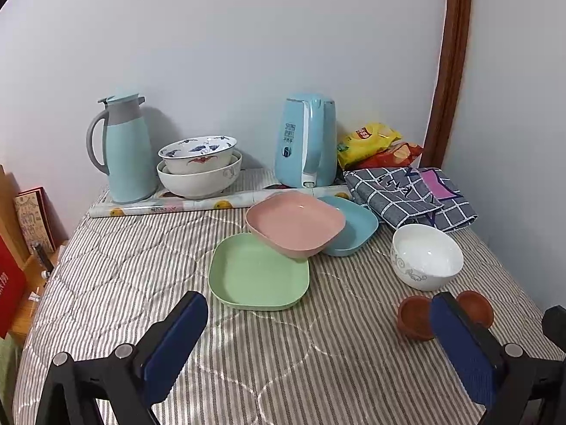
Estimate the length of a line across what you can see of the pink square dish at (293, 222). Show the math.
Physical size ~ 14.0 cm
Edge pixels: (256, 204), (330, 242)
Size in the image = sqrt((330 - 256)**2 + (242 - 204)**2) = 83 px
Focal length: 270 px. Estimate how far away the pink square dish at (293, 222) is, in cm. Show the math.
Distance = focal length * physical size / size in the image = 270 * 14.0 / 83 = 45.5 cm
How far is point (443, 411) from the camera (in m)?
0.23
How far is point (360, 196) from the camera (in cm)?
52.6
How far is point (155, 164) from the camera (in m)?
0.59
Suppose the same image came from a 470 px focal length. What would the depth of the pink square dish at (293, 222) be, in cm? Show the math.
Distance = focal length * physical size / size in the image = 470 * 14.0 / 83 = 79.3 cm
